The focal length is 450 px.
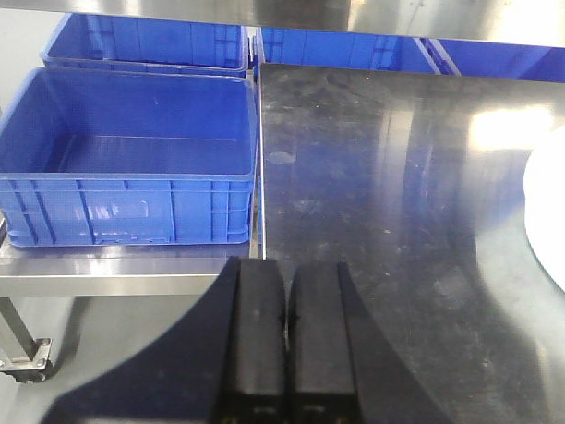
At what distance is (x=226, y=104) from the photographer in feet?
3.175

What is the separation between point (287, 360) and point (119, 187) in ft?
2.156

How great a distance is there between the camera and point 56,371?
1.022 metres

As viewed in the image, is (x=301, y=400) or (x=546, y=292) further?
(x=546, y=292)

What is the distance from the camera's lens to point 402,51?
1070mm

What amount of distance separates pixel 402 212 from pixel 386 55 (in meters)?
0.876

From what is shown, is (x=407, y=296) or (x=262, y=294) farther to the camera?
(x=407, y=296)

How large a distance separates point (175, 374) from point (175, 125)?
966mm

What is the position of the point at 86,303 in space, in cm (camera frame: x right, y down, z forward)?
(-48.6, 22.6, 114.7)

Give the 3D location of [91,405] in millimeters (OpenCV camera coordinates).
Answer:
(-26, 26, 63)

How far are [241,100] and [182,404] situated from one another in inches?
36.98

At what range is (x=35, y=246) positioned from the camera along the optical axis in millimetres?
769

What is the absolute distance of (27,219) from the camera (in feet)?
2.376

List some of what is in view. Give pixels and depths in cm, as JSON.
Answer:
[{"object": "empty blue plastic crates", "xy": [129, 138], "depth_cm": 99.8}]

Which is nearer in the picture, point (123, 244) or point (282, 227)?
point (282, 227)

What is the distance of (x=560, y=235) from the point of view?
35.7 cm

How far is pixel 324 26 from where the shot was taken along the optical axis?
1.544ft

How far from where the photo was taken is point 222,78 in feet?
3.041
